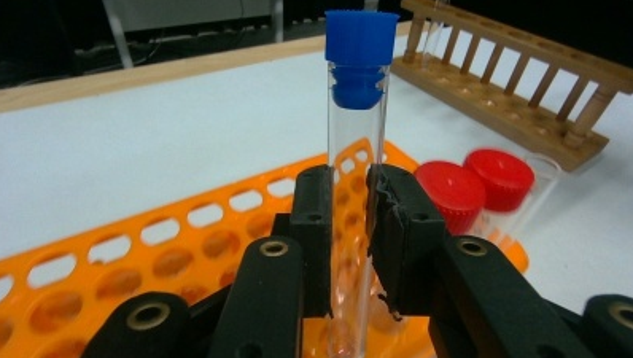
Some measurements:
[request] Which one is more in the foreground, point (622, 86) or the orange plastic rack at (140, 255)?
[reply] The orange plastic rack at (140, 255).
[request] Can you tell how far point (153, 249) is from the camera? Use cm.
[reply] 16 centimetres.
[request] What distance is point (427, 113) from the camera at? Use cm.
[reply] 37 centimetres.
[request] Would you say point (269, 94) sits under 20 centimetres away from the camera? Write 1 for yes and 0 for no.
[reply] 0
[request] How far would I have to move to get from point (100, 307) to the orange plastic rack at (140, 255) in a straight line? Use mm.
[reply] 26 millimetres.
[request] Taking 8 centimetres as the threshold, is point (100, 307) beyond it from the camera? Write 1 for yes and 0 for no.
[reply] 1
